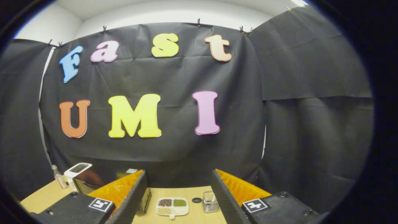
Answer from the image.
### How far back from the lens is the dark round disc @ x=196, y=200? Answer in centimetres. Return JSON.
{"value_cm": 54.0}

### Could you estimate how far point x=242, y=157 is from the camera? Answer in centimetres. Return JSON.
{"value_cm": 82.6}

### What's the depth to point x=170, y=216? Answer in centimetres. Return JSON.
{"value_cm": 38.3}

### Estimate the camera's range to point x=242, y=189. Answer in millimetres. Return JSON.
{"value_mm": 93}

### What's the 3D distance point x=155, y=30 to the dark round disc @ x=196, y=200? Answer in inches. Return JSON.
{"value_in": 51.7}

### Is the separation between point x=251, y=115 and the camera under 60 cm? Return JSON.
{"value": false}

